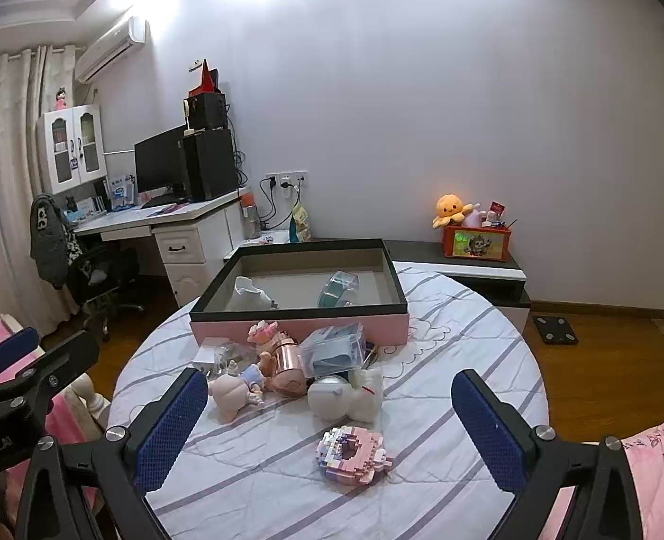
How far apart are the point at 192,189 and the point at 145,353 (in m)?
1.242

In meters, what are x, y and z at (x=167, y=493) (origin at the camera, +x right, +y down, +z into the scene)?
(-0.147, 0.196, 0.171)

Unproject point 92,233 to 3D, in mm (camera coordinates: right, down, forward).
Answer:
(-1627, -279, 1489)

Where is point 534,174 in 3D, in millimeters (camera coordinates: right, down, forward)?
(1075, -530, 1229)

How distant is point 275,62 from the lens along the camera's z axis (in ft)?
4.292

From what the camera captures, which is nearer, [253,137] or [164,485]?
[164,485]

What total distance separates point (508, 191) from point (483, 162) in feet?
0.680

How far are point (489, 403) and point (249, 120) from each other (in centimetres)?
175.7

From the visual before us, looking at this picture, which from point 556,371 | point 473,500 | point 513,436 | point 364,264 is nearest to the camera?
point 513,436

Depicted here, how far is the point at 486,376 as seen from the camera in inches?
11.22

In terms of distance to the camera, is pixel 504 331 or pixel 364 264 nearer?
pixel 504 331

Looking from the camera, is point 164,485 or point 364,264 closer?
point 164,485

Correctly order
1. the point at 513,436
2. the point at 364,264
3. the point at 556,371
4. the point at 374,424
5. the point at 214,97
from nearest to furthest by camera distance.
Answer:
the point at 513,436 → the point at 374,424 → the point at 364,264 → the point at 556,371 → the point at 214,97

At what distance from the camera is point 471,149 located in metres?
1.287

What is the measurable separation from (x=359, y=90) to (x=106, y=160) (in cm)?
215.6

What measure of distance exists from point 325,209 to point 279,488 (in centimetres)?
152.1

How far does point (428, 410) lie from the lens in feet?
0.844

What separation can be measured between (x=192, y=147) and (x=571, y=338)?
228.6 centimetres

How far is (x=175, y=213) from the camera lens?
1.242 m

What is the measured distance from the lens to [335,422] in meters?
0.256

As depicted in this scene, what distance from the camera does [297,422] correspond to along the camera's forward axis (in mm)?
258

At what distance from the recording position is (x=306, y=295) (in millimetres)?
480

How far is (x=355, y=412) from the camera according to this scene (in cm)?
24.7
